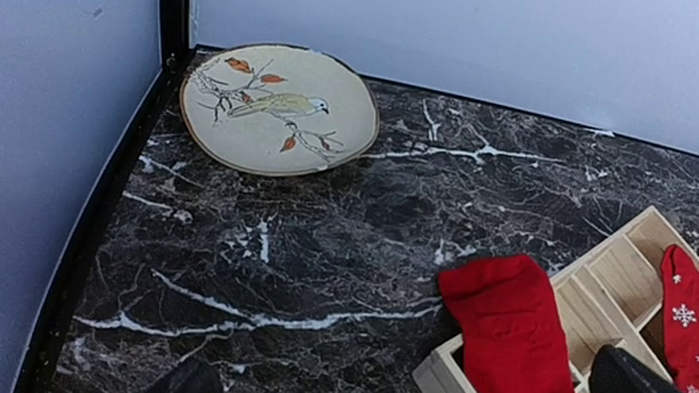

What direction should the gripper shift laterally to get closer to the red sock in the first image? right
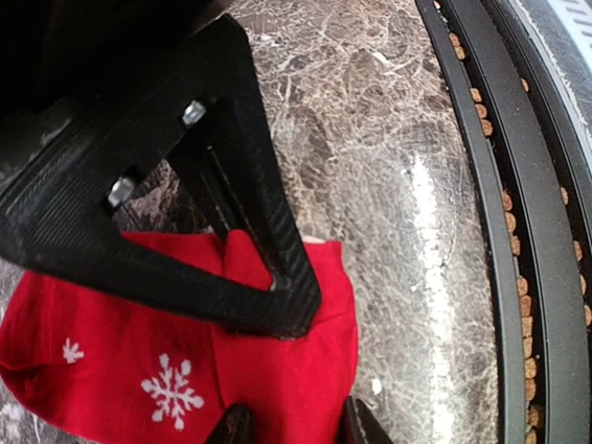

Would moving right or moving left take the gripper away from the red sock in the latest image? right
